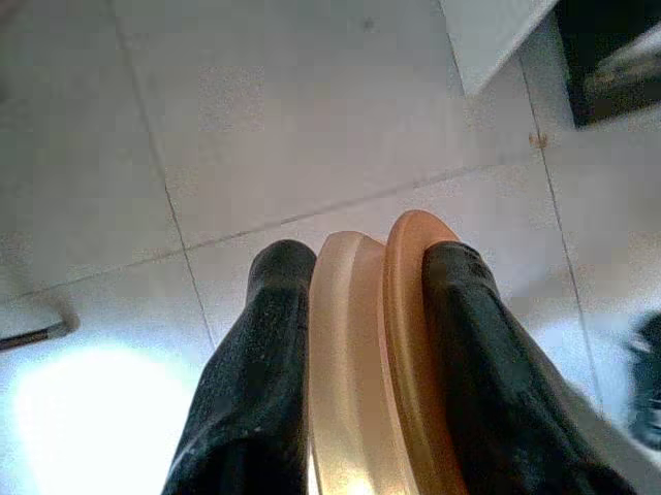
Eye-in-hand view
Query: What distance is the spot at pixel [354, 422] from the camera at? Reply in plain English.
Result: The camera is separated from the spot at pixel [354, 422] by 7.6 cm.
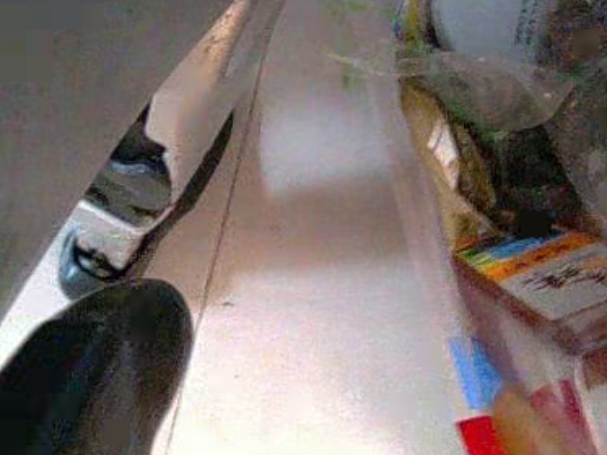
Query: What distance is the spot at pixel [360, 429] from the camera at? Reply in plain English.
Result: The camera is separated from the spot at pixel [360, 429] by 56.6 cm.
